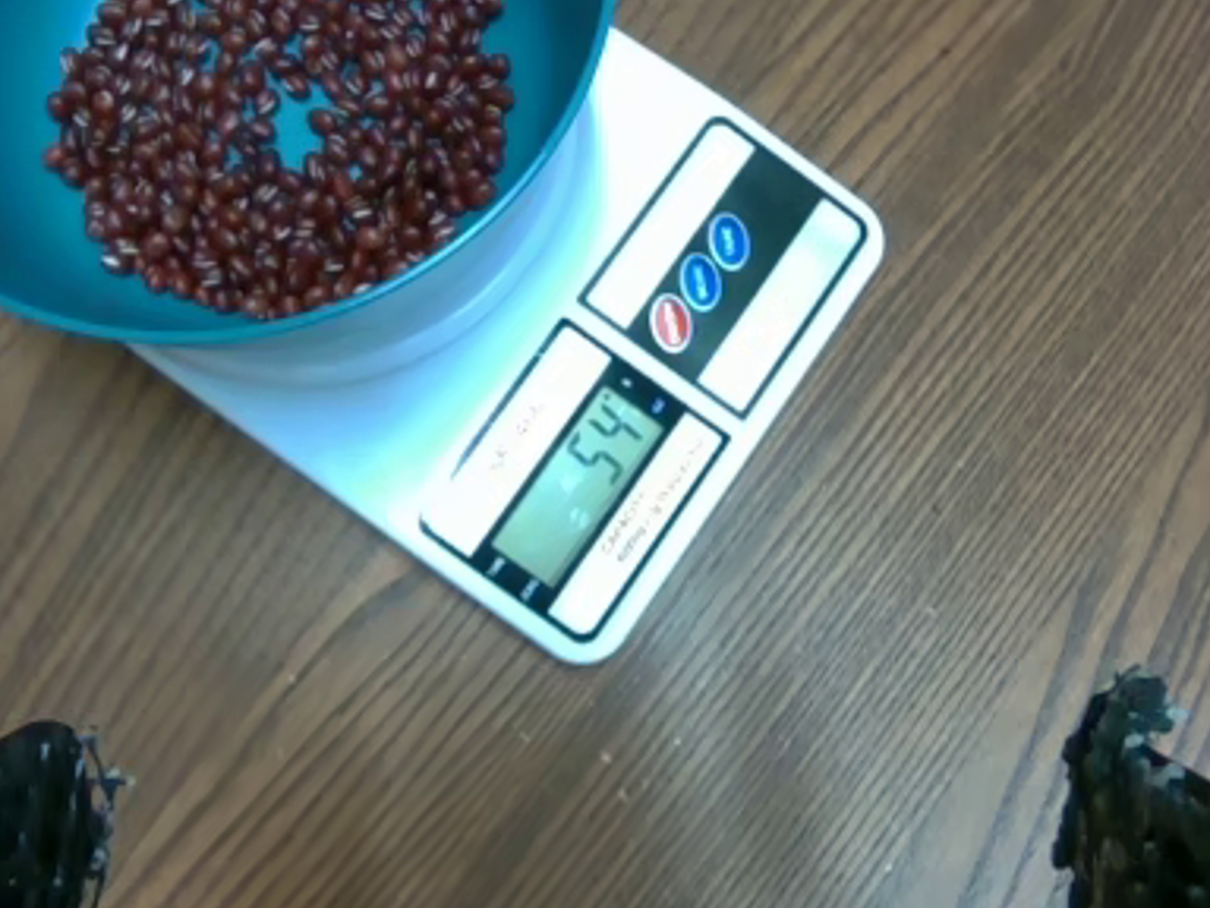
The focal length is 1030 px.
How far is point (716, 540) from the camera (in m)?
0.29
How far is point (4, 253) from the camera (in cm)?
22.0
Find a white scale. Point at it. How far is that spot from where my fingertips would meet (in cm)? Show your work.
Where the fingertips would meet: at (582, 784), depth ≈ 9.5 cm
White scale: at (530, 408), depth ≈ 27.0 cm
Forward = object depth - fingertip depth = 27.0 - 9.5 = 17.5 cm
Right of the fingertips ≈ -1.5 cm
Down from the fingertips ≈ -3.7 cm
Straight-line distance = √(forward² + right² + down²) = √(17.5² + (-1.5)² + (-3.7)²) = 17.9 cm
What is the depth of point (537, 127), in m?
0.25
